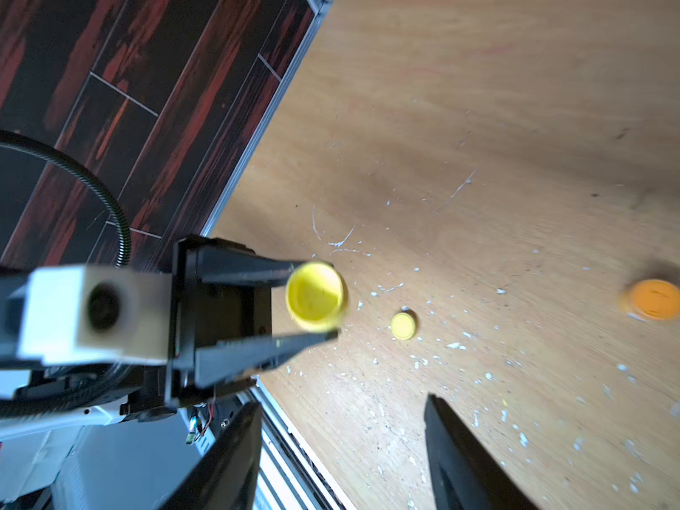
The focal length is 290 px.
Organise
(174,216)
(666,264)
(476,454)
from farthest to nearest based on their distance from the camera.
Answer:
(174,216), (666,264), (476,454)

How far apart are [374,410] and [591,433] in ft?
0.73

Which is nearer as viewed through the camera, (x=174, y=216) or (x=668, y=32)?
(x=668, y=32)

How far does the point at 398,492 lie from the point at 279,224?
0.42m

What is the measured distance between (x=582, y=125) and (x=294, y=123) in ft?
1.53

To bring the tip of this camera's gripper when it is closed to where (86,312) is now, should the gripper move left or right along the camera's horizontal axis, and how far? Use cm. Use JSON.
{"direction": "left", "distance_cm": 9.3}

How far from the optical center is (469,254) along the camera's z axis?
1.193 ft

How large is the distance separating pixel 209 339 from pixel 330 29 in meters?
0.65

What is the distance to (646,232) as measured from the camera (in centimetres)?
28.7

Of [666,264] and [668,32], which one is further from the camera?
[668,32]

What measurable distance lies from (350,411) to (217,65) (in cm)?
67.3

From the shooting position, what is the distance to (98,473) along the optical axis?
2.121 feet

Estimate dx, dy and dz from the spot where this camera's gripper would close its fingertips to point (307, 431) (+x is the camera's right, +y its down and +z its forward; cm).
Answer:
(-4.7, 19.2, 32.6)

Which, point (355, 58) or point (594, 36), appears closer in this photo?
point (594, 36)

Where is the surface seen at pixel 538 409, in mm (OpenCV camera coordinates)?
(205, 149, 299)

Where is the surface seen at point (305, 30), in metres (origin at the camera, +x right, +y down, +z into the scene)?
(-0.086, -0.519, 0.700)

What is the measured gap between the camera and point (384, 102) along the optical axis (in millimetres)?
482

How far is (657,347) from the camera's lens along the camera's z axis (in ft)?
0.88

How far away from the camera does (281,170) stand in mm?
574

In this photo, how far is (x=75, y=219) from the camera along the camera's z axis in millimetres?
545

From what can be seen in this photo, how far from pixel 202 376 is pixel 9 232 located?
604 mm

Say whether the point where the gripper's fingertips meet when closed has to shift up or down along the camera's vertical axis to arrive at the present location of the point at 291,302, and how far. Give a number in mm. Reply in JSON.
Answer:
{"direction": "up", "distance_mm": 28}

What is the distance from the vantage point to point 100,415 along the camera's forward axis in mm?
375

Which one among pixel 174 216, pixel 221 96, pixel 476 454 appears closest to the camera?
pixel 476 454

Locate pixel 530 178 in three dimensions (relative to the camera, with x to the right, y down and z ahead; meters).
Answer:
(0.231, -0.087, 0.348)

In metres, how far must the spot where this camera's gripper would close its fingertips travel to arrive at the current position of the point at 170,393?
0.13

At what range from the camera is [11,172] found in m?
0.46
